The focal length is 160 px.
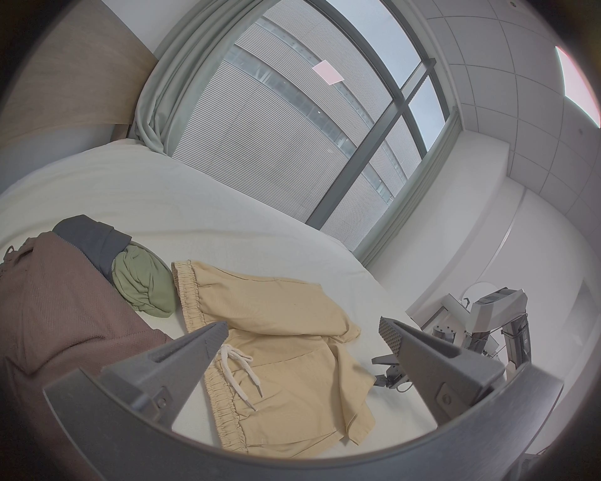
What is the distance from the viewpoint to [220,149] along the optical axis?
3.065 feet

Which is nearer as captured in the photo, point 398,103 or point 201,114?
point 201,114

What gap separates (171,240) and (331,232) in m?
1.495

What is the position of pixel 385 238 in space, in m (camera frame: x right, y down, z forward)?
(1.055, -0.037, 1.879)

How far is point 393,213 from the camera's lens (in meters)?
1.704

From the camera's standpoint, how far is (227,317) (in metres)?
0.212

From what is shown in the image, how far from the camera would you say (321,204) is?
1.534m

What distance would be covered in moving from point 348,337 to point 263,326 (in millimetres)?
276

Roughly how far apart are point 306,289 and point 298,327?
239 millimetres

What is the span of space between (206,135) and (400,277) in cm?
239.0

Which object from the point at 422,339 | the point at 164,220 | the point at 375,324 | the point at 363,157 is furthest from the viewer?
the point at 363,157

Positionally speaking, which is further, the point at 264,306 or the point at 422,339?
the point at 264,306

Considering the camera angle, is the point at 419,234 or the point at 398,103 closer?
the point at 398,103

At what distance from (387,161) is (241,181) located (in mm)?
1451

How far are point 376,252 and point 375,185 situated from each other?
0.835 metres

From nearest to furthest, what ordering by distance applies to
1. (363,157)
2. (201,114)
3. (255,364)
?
1. (255,364)
2. (201,114)
3. (363,157)

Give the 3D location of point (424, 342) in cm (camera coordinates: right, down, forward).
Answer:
(5.6, 4.5, 5.5)

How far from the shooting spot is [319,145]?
121.9cm

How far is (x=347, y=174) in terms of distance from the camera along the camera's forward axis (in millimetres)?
1401

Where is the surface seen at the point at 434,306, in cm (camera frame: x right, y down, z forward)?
(195.9, 95.5, 185.9)

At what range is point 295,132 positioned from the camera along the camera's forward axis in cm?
108.1

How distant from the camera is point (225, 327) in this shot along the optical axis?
0.289 feet

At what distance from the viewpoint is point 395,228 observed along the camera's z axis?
185.2 cm
